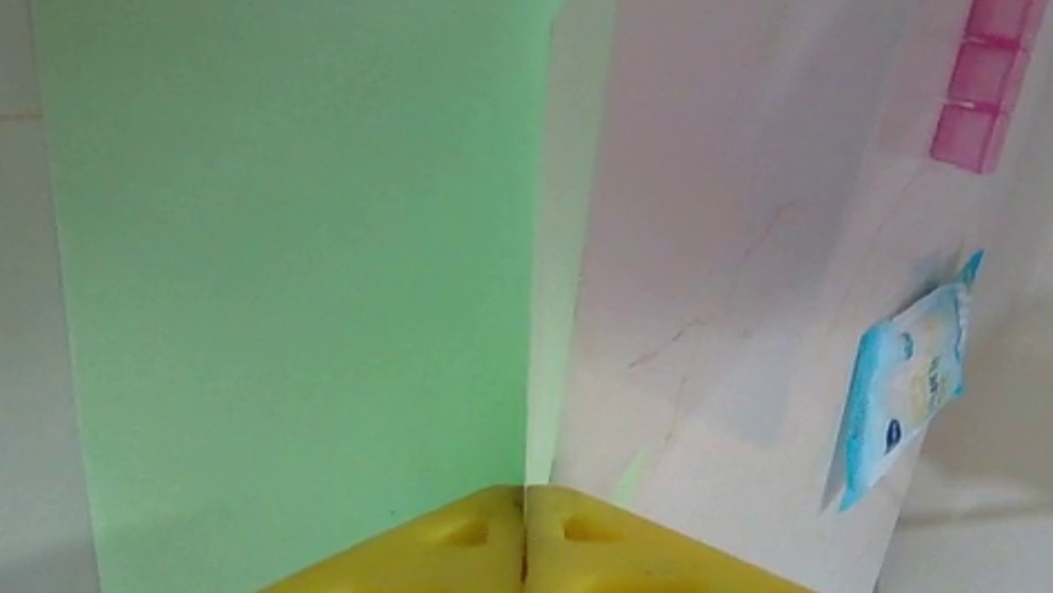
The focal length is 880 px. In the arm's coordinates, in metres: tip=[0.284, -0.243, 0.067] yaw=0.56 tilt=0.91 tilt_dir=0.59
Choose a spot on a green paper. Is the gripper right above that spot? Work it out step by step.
Green paper: at (321, 252)
Going straight down, the gripper lands at: (240, 370)
Error right in the picture ≈ 0.015 m
Error up in the picture ≈ 0.013 m
Picture right, in the arm's axes = (cos(yaw), sin(yaw)) = (cos(0.56), sin(0.56)) = (0.847, 0.531)
Picture up, in the arm's axes = (-sin(yaw), cos(yaw)) = (-0.531, 0.847)
Move = error right × picture right + error up × picture up = 0.015 × (0.847, 0.531) + 0.013 × (-0.531, 0.847) = (0.006, 0.019) m
Goal = tip + move = (0.284, -0.243) + (0.006, 0.019) = (0.290, -0.224) m
Distance to move = √(0.006² + 0.019²) = 0.01992 m
Lined up (within 0.02 m)? 0.01992 < 0.02, so yes
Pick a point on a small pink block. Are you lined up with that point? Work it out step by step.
Small pink block: at (967, 143)
Going straight down, the gripper lands at: (240, 370)
Error right in the picture ≈ 0.356 m
Error up in the picture ≈ -0.066 m, after correcting for the viewing angle (in raw pixels, the point is above the landing spot)
Picture right, in the arm's axes = (cos(yaw), sin(yaw)) = (cos(0.56), sin(0.56)) = (0.847, 0.531)
Picture up, in the arm's axes = (-sin(yaw), cos(yaw)) = (-0.531, 0.847)
Move = error right × picture right + error up × picture up = 0.356 × (0.847, 0.531) + (-0.066) × (-0.531, 0.847) = (0.337, 0.133) m
Goal = tip + move = (0.284, -0.243) + (0.337, 0.133) = (0.621, -0.110) m
Distance to move = √(0.337² + 0.133²) = 0.362 m
Lined up (within 0.02 m)? 0.362 ≥ 0.02, so no
